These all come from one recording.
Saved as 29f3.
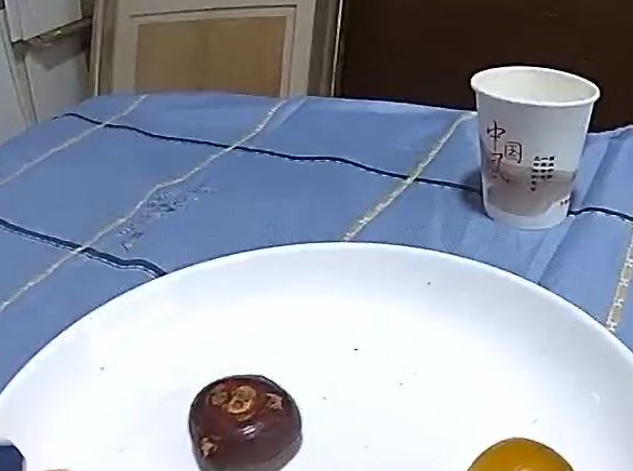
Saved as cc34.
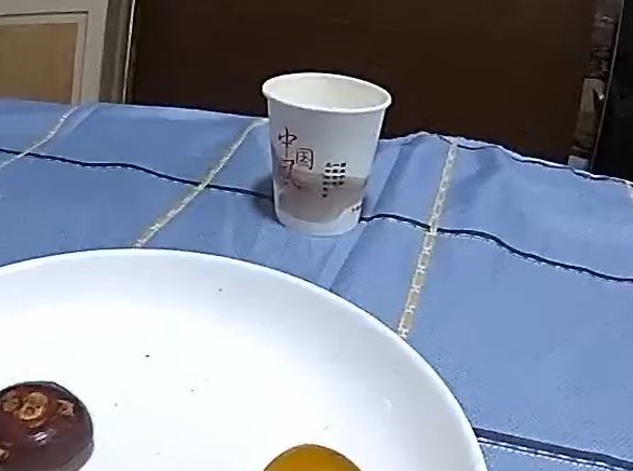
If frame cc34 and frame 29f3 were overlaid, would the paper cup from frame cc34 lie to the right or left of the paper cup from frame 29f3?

left

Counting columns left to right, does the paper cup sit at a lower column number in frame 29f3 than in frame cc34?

no

